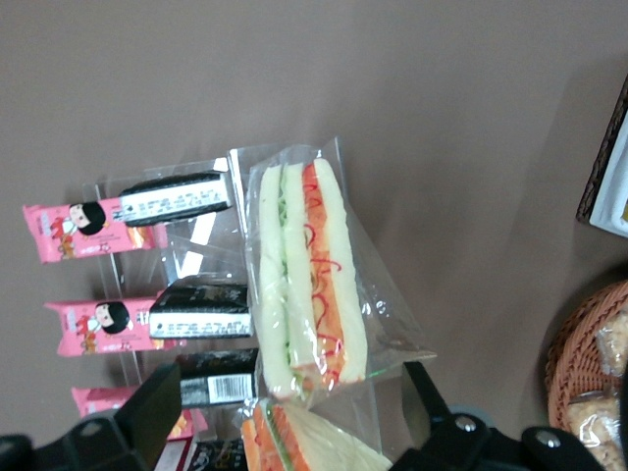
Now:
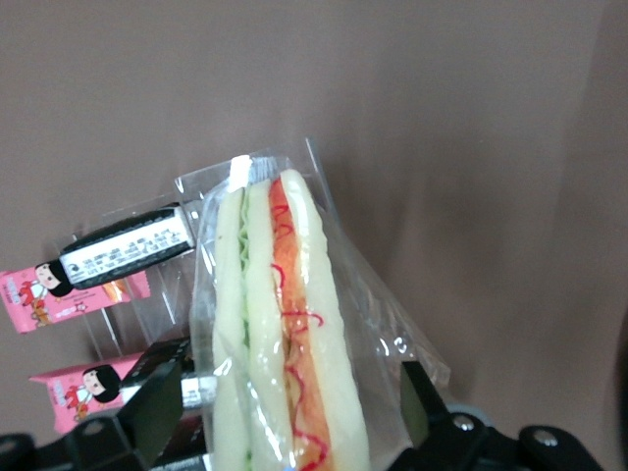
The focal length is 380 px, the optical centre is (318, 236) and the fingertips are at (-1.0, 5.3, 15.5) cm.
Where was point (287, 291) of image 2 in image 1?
[316, 245]
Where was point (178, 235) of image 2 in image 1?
[219, 196]
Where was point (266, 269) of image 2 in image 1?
[300, 227]
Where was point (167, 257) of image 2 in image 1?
[205, 212]
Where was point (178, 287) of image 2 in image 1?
[185, 246]
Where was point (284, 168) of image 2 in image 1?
[315, 156]
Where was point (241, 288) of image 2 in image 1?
[281, 239]
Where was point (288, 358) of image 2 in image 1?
[315, 288]
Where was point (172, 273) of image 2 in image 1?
[181, 233]
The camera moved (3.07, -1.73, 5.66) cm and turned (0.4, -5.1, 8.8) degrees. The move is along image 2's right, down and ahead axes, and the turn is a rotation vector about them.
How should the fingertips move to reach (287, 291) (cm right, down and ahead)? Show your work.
Match in image 1: (316, 245)
Lens distortion: small
Without the rotation = (316, 245) rotated by (-0.4, 5.1, -8.8) degrees = (351, 245)
Parallax in x = 351 - 287 = 64 px
Pixels from centre = 351 - 318 = 33 px
Depth = (focal length * move right - pixels from centre * move ahead) / parallax = (380 * 3.07 - 33 * 5.66) / 64 = (1166.6 - 186.78) / 64 = 979.82 / 64 = 15.3 cm
Right of the camera = (x - centre x) * depth / focal length = (287 - 318) * 15.3 / 380 = -1.2 cm
Down from the camera = (y - centre y) * depth / focal length = (291 - 236) * 15.3 / 380 = 2.2 cm
From the fingertips = (right, down, depth) - fingertips = (-1.2, 2.2, 15.3) - (-1.0, 5.3, 15.5) = (-0.2, -3.1, -0.2) cm
Between the fingers? no
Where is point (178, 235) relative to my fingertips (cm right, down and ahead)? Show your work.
Match in image 1: (219, 196)
Lens distortion: small
Without the rotation = (219, 196) rotated by (-0.4, 5.1, -8.8) degrees = (250, 212)
Parallax in x = 250 - 178 = 72 px
Pixels from centre = 250 - 318 = -68 px
Depth = (focal length * move right - pixels from centre * move ahead) / parallax = (380 * 3.07 - (-68) * 5.66) / 72 = (1166.6 - (-384.88)) / 72 = 1551.48 / 72 = 21.5 cm
Right of the camera = (x - centre x) * depth / focal length = (178 - 318) * 21.5 / 380 = -7.9 cm
Down from the camera = (y - centre y) * depth / focal length = (235 - 236) * 21.5 / 380 = -0.1 cm
From the fingertips = (right, down, depth) - fingertips = (-7.9, -0.1, 21.5) - (-1.0, 5.3, 15.5) = (-6.9, -5.4, 6.0) cm
Between the fingers? no
